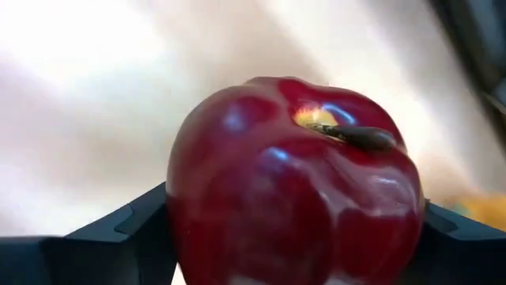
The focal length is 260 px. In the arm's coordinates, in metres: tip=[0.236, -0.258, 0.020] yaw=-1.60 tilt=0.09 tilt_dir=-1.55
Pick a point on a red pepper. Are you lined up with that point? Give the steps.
Red pepper: at (296, 200)
Where the gripper would land: (268, 159)
Offset right in the image ~ -0.006 m, after correcting for the viewing angle (in raw pixels, the point is right of the landing spot)
Offset up in the image ~ 0.025 m, after correcting for the viewing angle (in raw pixels, the point is below the landing spot)
Image right, in the arm's axes = (cos(yaw), sin(yaw)) = (cos(-1.60), sin(-1.60)) = (-0.029, -1.000)
Image up, in the arm's axes = (-sin(yaw), cos(yaw)) = (1.000, -0.029)
Move = offset right * image right + offset up * image up = -0.006 * (-0.029, -1.000) + 0.025 * (1.000, -0.029) = (0.025, 0.005) m
Goal = tip + move = (0.236, -0.258) + (0.025, 0.005) = (0.261, -0.253) m
Length of the move = sqrt(0.025**2 + 0.005**2) = 0.025 m
Lined up (within 0.02 m)? 0.025 >= 0.02, so no
